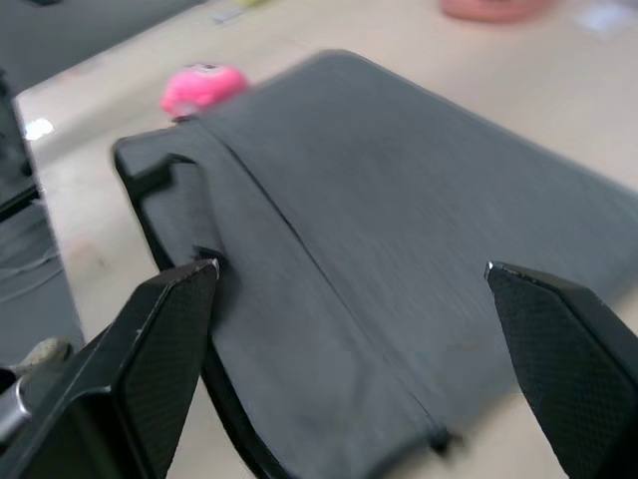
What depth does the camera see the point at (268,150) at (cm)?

~33.5 centimeters

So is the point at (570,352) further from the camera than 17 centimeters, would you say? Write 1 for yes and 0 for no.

0

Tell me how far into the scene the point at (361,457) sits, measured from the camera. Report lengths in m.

~0.185 meters

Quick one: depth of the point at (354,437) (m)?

~0.192 meters

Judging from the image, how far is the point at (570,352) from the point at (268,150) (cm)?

~29.5 centimeters

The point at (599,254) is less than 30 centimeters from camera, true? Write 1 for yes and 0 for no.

1

